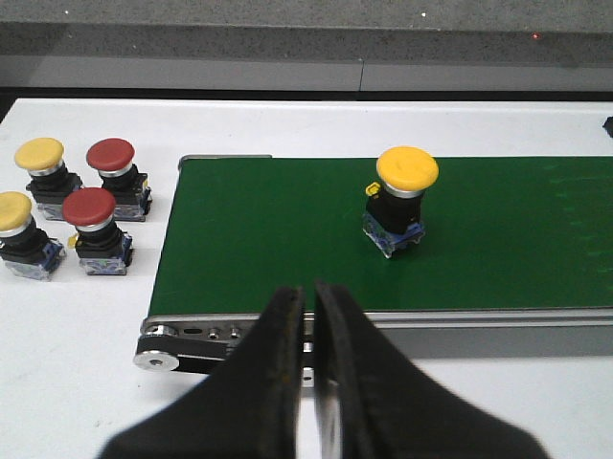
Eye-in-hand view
Input: To separate the yellow button seen at x=407, y=167 from the red button seen at x=88, y=206 by inserting the gripper between them, on which side of the red button seen at x=88, y=206 does it enter in the image, left or right?
Output: right
Input: If a marble started at the yellow-capped button seen at x=15, y=205 and rolled straight toward the right edge of the photo, would it cross the photo's centre line?
Output: yes
Input: If this photo were rotated 90 degrees counterclockwise, would the yellow button seen at x=407, y=167 be above or below the red button seen at x=88, y=206?
Output: above
Input: If the image is split into two equal columns numbered 0 and 1 from the left, which holds the yellow-capped button seen at x=15, y=205, column 0 or column 1?
Output: column 0
